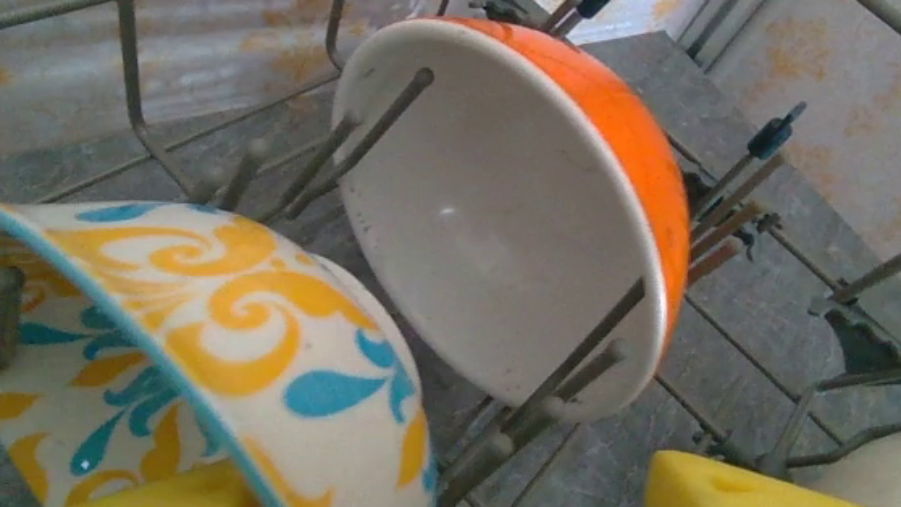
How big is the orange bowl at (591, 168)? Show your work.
Physical span ≈ 10.6 cm
Edges: (394, 23), (644, 386)
Apparent span = √((644 − 394)² + (386 − 23)²) = 441 px
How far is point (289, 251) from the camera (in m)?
0.109
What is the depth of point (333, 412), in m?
0.087
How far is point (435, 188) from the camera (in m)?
0.194
